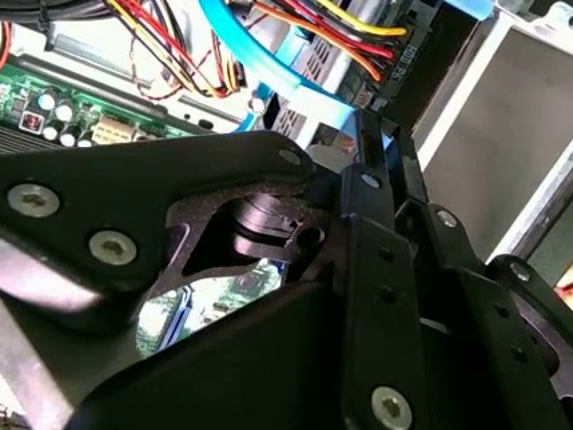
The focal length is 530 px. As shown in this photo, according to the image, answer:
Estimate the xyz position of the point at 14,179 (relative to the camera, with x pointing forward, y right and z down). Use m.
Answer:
(0.076, -0.037, -0.005)

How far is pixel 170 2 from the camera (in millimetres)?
280

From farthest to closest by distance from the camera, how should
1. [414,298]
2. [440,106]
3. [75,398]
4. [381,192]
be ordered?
[440,106] > [381,192] > [414,298] > [75,398]

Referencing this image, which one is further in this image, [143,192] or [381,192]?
[381,192]

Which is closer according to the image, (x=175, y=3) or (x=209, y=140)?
(x=209, y=140)

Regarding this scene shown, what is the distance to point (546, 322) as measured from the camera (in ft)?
0.350

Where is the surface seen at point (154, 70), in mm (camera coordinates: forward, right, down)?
(299, -73, -81)

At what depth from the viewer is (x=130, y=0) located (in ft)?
0.709

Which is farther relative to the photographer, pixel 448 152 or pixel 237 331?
pixel 448 152

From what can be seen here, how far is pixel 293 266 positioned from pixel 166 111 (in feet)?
0.722

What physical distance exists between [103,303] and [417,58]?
0.384 ft

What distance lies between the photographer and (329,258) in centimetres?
9.9

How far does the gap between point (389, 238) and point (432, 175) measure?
0.672 ft

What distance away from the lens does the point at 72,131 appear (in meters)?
0.298

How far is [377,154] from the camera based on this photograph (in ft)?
0.444

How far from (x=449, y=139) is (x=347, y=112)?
0.147 m

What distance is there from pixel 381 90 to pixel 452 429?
0.345ft

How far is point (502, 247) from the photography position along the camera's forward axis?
0.184 meters

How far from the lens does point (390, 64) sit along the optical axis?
0.501 feet

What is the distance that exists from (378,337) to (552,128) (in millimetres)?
166

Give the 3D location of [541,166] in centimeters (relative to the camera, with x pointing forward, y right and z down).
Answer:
(20.3, 10.2, -1.9)

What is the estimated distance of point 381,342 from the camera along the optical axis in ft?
0.243

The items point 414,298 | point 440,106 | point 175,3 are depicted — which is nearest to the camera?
point 414,298
